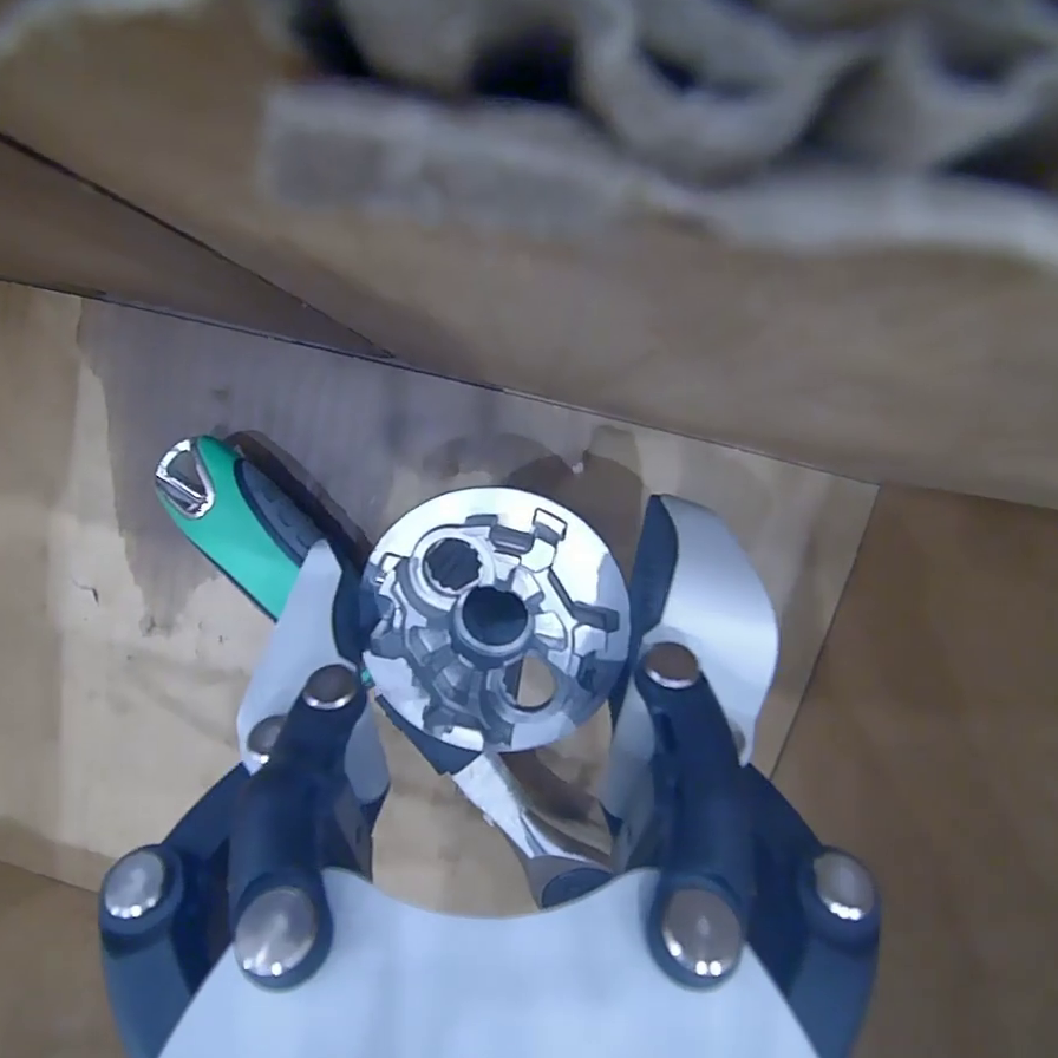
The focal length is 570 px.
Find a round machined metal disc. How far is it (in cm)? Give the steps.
Pixel: (495, 605)
Opposite edges: (495, 488), (495, 749)
Span in pixels = 749 - 488 = 261 px
True span ≈ 5.0 cm
Distance from the camera = focal length · true span / span in pixels = 570 · 5.0 / 261 = 10.9 cm
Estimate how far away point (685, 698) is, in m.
0.080
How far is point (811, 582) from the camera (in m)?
0.171
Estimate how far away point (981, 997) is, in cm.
9.5
